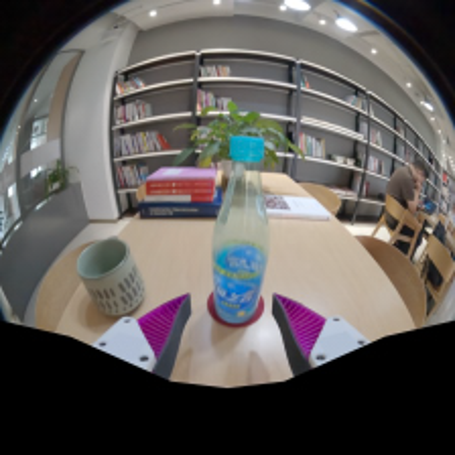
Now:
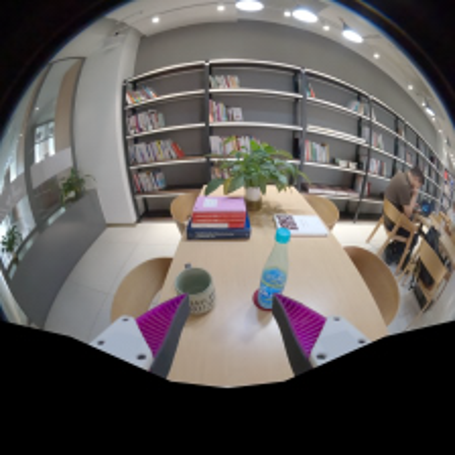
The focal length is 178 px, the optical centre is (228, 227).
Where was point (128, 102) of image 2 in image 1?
[118, 92]
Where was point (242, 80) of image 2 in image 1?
[234, 70]
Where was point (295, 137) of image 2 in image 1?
[289, 130]
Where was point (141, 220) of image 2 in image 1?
[123, 216]
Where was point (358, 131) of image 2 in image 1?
[356, 126]
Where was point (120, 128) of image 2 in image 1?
[107, 120]
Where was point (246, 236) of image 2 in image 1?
[216, 214]
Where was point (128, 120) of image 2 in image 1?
[116, 111]
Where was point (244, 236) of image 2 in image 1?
[213, 214]
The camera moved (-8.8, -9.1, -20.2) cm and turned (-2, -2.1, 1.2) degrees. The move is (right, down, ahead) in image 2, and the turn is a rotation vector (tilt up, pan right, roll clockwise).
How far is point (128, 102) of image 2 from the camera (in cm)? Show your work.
Match in image 1: (118, 92)
Lens distortion: too large to triangulate
Depth ≈ 151.2 cm
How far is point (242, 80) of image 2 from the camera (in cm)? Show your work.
Match in image 1: (234, 70)
Lens distortion: too large to triangulate
Depth ≈ 160.9 cm
